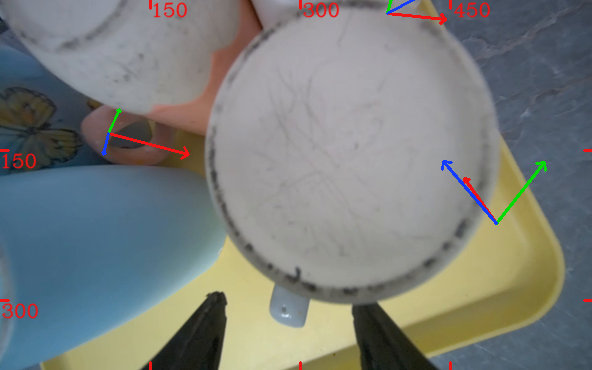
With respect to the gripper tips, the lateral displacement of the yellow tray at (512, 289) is 0.133 m to the right.
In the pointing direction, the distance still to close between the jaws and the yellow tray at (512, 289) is 0.019 m.
